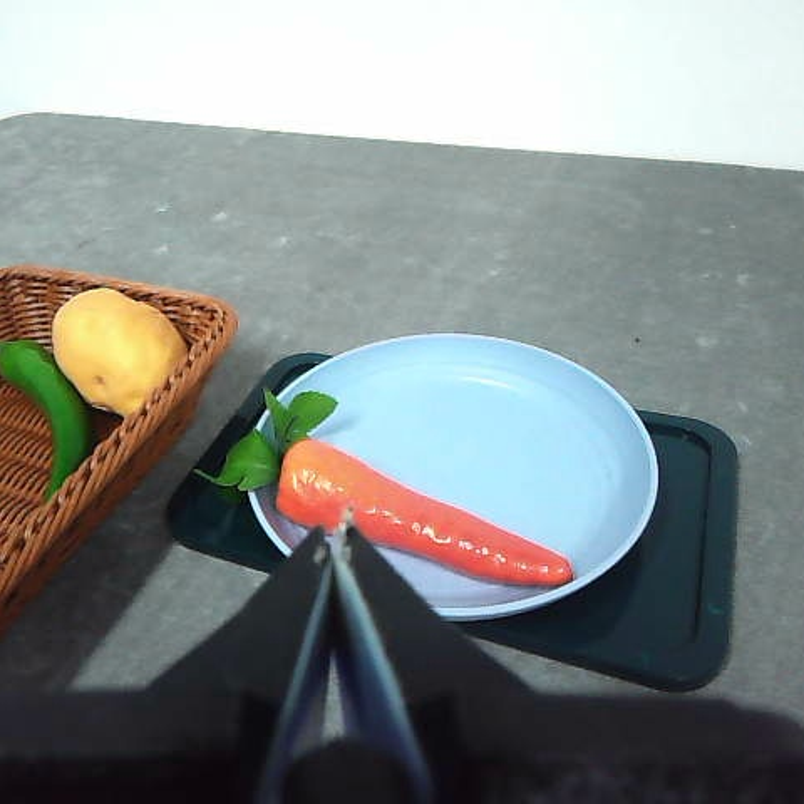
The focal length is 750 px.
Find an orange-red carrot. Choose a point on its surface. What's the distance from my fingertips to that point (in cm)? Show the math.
Where the fingertips would meet: at (339, 581), depth ≈ 12.3 cm
Orange-red carrot: at (325, 481), depth ≈ 34.3 cm
Forward = object depth - fingertip depth = 34.3 - 12.3 = 22.0 cm
Right of the fingertips ≈ -0.4 cm
Down from the fingertips ≈ 0.8 cm
Distance = √(forward² + right² + down²) = √(22.0² + (-0.4)² + 0.8²) = 22.0 cm
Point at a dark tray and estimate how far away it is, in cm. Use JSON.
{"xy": [649, 627], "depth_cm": 31.4}
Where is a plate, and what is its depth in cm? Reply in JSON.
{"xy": [499, 427], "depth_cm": 40.9}
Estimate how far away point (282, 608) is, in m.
0.10
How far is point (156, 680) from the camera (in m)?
0.08
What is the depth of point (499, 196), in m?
0.65
